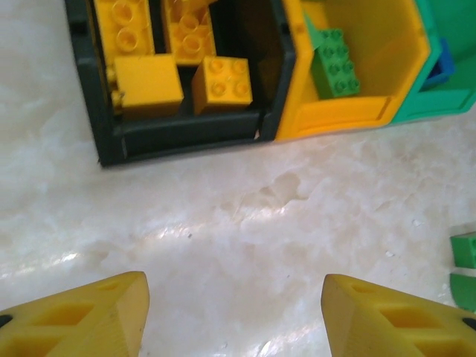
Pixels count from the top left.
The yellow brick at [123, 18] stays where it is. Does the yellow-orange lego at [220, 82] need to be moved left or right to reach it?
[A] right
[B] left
[B] left
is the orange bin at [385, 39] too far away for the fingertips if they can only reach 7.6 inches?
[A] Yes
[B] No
[A] Yes
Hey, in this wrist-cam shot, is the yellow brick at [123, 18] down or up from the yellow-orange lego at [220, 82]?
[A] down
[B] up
[B] up
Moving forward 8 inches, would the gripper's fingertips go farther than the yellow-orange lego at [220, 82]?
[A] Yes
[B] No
[A] Yes
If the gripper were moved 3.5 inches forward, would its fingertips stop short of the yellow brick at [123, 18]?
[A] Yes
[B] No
[A] Yes
